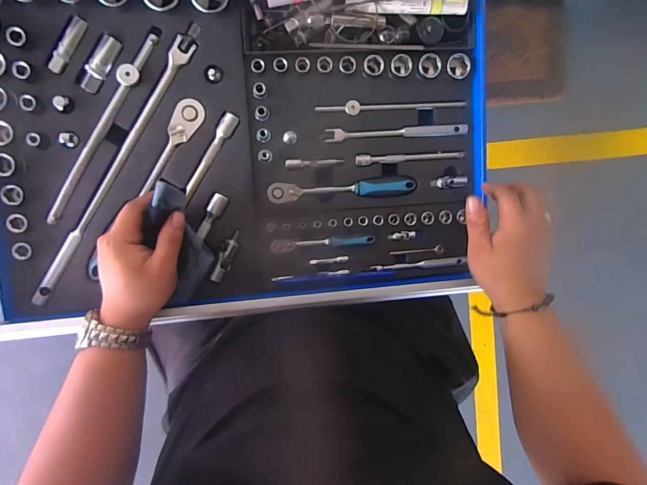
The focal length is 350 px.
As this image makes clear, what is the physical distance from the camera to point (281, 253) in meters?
0.44

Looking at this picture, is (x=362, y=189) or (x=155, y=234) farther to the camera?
(x=362, y=189)

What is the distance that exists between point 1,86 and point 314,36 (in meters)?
0.34

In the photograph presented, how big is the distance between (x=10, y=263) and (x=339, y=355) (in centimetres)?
39.9

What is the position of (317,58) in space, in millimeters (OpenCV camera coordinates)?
(-7, -218, 413)

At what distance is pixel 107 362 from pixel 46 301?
0.15 metres

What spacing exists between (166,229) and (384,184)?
26.4 cm

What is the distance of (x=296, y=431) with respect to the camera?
1.307 ft

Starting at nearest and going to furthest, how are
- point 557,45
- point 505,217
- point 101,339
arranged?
1. point 101,339
2. point 505,217
3. point 557,45

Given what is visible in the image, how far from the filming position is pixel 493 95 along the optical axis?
1.34 metres

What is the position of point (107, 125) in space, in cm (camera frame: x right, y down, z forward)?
(-25.0, -13.5, 40.4)

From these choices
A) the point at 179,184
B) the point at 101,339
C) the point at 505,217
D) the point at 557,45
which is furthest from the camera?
the point at 557,45

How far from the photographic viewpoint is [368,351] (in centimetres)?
44.9

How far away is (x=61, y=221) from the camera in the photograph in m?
0.41

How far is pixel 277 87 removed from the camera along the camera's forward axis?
16.45 inches

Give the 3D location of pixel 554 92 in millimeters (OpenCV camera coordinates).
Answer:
(886, -575, 1335)

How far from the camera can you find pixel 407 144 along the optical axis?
0.45 m

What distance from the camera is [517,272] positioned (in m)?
0.37

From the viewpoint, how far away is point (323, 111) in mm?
431

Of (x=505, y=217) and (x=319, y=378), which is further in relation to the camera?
(x=319, y=378)

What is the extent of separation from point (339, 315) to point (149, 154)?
0.30 m

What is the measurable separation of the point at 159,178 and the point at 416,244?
0.33m
